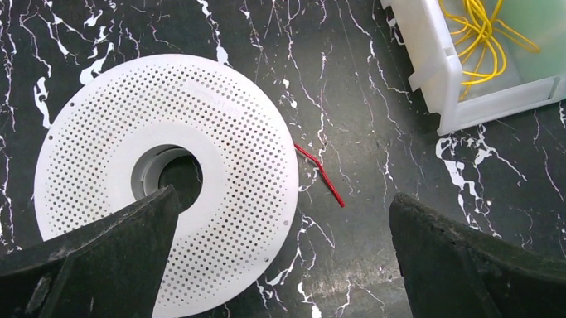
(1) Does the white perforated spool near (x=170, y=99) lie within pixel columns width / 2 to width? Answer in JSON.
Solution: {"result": "no"}
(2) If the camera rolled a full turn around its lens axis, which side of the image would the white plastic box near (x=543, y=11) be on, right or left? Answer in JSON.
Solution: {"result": "right"}
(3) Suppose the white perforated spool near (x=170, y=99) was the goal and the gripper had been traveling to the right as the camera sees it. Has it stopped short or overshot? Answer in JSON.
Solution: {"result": "overshot"}
